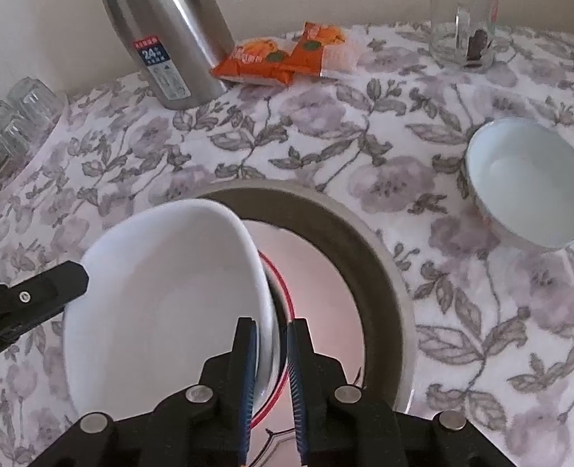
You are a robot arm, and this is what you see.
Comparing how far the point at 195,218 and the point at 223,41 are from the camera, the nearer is the point at 195,218.
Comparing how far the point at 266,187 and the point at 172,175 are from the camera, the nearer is the point at 266,187.
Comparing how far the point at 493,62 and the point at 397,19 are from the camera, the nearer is the point at 493,62.
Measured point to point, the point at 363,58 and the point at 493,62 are 16.8 centimetres apart.
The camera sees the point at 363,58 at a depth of 37.4 centimetres.
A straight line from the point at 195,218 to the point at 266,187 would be 9.9 centimetres long.
